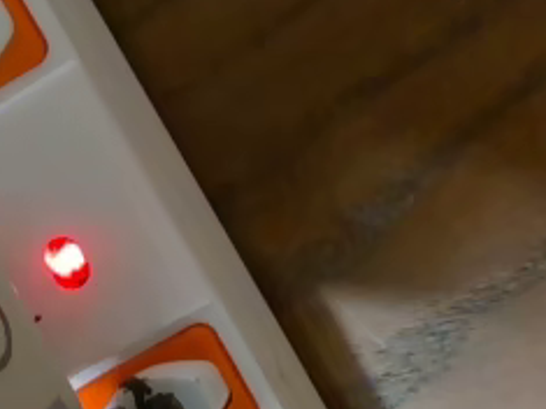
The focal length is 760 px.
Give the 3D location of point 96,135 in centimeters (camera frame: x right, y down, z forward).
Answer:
(-2.2, -0.9, 9.2)

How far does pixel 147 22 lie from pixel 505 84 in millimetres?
48

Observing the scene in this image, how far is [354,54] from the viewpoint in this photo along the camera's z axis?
0.105 m

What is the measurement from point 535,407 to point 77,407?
0.066 m

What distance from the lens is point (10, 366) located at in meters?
0.075

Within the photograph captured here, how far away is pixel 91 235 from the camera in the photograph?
93mm

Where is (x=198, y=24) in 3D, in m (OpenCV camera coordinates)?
(-0.011, -0.025, 0.107)

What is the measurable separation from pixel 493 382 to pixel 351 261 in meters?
0.026

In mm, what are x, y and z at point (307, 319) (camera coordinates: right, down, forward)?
(5, 17, 116)

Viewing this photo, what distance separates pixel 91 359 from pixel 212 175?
33 millimetres

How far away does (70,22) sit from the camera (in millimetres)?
94

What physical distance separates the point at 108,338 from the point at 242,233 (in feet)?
0.092

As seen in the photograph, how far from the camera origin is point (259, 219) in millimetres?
113

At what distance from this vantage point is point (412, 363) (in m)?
0.116

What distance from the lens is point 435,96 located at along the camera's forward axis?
0.347 feet

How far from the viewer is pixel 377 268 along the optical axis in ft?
0.370

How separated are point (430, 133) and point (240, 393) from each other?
4.3 cm

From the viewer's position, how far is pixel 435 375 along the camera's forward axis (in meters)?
0.116

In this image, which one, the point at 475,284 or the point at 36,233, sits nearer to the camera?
the point at 36,233
